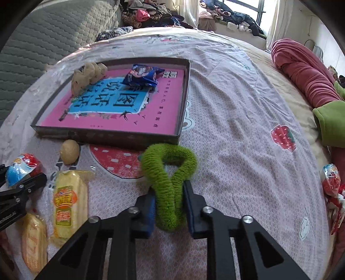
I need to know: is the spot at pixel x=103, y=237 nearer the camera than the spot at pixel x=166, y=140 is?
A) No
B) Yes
B
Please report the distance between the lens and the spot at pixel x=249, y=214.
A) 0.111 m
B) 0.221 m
A
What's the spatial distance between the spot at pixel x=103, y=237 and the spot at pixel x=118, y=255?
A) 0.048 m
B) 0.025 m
B
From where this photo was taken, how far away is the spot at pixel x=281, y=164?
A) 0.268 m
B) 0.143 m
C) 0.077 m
B
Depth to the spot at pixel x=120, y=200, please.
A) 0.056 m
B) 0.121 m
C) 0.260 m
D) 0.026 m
B
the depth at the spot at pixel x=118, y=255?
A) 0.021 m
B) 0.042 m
B
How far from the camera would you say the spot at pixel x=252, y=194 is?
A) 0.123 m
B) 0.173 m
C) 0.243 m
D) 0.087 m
A
